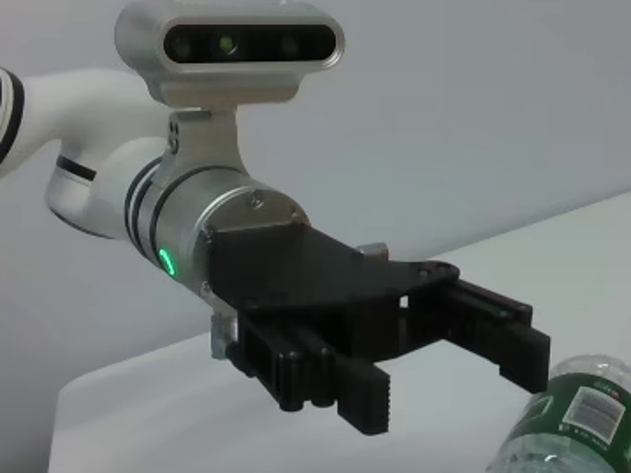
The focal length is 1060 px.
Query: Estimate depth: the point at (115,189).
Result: 52.4 cm
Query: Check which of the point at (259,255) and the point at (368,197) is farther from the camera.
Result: the point at (368,197)
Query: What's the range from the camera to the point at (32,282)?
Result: 88.7 cm
